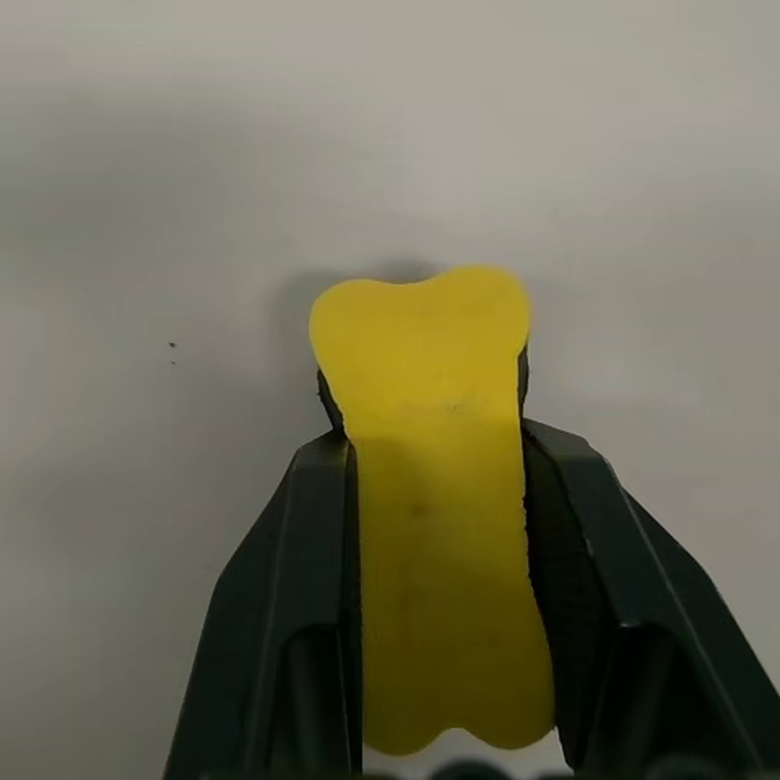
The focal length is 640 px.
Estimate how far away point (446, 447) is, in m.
0.086
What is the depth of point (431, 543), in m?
0.082
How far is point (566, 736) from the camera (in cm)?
7.2
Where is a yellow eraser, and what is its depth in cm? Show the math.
Position in the image: (418, 358)
Opposite edges: (416, 283), (446, 728)
Apparent size = √((446 - 416)² + (728 - 283)²) = 446 px
Real size ≈ 5.9 cm
Depth = focal length · real size / apparent size = 640 · 5.9 / 446 = 8.5 cm
